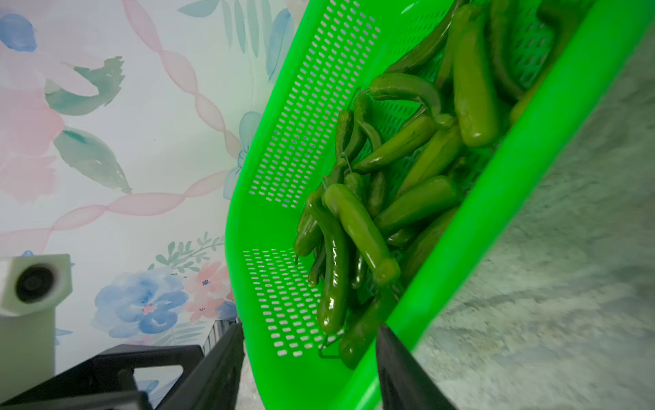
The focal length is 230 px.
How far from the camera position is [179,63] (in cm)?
28.7

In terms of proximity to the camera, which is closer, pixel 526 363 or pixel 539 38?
pixel 526 363

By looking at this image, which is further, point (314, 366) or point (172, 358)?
point (314, 366)

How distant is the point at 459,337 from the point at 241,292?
184mm

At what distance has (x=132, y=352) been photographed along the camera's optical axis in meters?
0.149

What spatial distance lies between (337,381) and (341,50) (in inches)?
12.13

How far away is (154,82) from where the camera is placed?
28.1 centimetres

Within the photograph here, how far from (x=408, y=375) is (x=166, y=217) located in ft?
1.253

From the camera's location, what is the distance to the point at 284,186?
0.313m

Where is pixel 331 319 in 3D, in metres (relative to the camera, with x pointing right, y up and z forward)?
(0.013, -0.077, 0.166)

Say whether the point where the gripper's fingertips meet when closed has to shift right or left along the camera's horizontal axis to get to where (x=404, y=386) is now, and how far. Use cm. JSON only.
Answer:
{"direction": "right", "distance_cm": 2.6}

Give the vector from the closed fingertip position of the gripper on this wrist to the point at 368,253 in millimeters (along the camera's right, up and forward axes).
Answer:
(36, 21, 57)

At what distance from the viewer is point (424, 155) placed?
0.586 ft

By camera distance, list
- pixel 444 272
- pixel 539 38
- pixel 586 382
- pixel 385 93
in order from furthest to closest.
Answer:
pixel 385 93 → pixel 539 38 → pixel 586 382 → pixel 444 272

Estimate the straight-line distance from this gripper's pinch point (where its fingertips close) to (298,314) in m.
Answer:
0.129

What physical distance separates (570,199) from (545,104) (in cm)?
9.7

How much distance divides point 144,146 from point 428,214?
1.124 feet

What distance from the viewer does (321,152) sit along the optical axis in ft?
1.020

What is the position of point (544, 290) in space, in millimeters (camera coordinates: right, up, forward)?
(135, -46, 133)

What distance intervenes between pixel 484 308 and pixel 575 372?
0.043 metres

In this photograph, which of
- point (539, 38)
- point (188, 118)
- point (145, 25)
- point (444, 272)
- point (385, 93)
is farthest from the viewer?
point (188, 118)

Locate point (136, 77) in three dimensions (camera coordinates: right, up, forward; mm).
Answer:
(-208, 140, 271)

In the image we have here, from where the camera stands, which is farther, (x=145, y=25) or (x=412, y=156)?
(x=145, y=25)

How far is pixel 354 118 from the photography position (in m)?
0.271

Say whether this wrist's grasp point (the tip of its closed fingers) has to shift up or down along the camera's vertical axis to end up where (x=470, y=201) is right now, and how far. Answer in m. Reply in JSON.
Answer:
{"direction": "up", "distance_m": 0.052}

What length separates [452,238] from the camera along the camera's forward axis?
89mm

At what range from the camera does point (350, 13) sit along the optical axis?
26.2 cm
